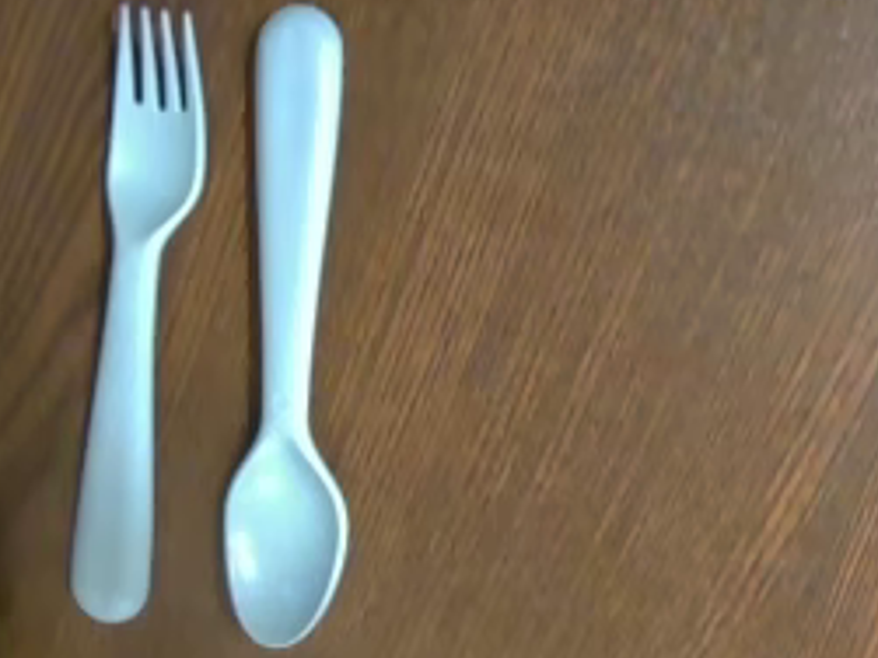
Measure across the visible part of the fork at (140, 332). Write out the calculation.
Physical size ≈ 16.2 cm
Edge pixels: (117, 622), (167, 12)
Apparent size = √((167 − 117)² + (622 − 12)²) = 612 px
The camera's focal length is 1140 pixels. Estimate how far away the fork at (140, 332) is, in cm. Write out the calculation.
Depth = focal length × physical size ÷ apparent size = 1140 × 16.2 ÷ 612 = 30.2 cm
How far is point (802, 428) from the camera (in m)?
0.283
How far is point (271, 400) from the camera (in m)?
0.290
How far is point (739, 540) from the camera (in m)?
0.289
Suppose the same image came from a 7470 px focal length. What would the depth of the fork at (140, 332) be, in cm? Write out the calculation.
Depth = focal length × physical size ÷ apparent size = 7470 × 16.2 ÷ 612 = 197.7 cm
